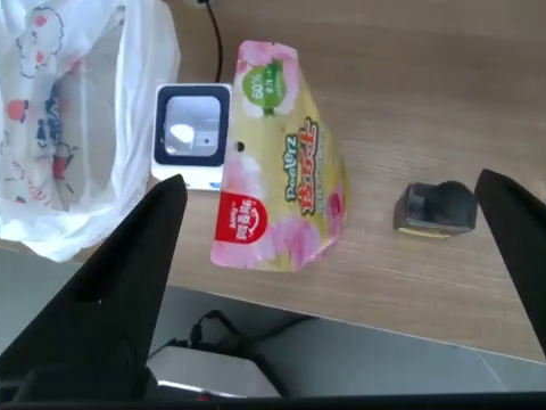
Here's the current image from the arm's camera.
The distance between the lens and pixel (63,43) is 19.7 inches.
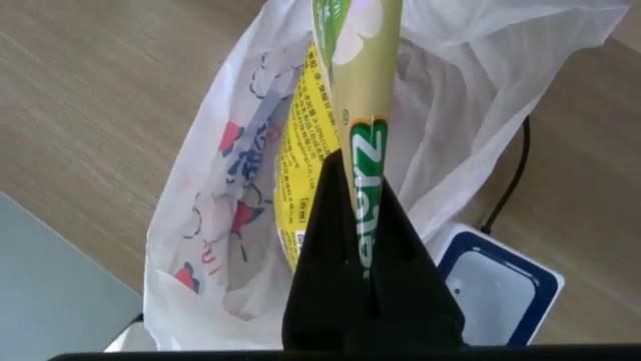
The distance between the lens and pixel (244,273) is 12.6 inches.
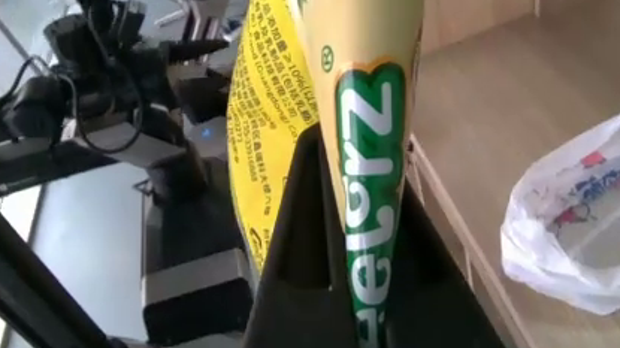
The distance between the lens and pixel (0,297) is 15.5 inches.
